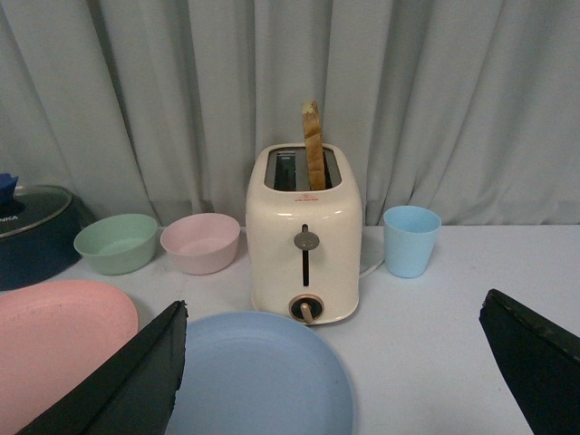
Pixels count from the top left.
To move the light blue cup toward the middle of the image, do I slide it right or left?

left

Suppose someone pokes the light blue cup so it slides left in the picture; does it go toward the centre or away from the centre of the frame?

toward the centre

